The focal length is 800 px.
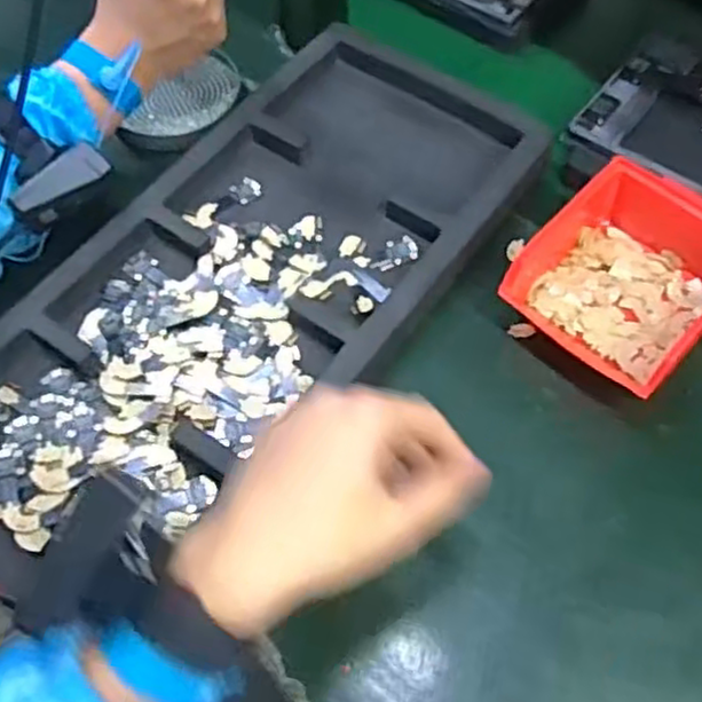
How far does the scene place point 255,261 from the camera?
578mm

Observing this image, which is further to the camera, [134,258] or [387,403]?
[134,258]

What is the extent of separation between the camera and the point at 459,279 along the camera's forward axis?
0.579 metres

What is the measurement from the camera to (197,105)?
674 millimetres

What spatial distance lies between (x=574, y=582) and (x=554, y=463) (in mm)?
72

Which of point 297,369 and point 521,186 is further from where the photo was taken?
point 521,186

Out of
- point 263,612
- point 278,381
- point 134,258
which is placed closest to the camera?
point 263,612

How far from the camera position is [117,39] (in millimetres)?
588

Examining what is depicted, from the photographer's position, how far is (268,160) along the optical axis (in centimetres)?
62.5

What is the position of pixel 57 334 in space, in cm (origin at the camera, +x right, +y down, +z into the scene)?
(-19.5, -1.1, 54.3)

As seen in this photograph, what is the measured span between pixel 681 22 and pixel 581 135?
231 millimetres

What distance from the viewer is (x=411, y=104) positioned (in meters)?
0.646

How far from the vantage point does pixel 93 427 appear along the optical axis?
0.518m

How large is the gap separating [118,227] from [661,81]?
459 millimetres

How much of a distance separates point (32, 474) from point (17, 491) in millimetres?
13

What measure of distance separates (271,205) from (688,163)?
0.328 metres

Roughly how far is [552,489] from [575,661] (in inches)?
3.92

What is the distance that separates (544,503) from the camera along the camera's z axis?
49.5 centimetres

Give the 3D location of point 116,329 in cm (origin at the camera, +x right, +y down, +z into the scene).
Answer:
(-15.9, -1.5, 55.3)

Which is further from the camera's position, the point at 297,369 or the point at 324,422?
the point at 297,369

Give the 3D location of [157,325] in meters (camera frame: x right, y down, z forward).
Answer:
(-0.131, -0.017, 0.551)

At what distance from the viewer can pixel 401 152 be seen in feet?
2.044

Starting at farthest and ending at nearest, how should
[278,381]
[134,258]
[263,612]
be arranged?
[134,258]
[278,381]
[263,612]
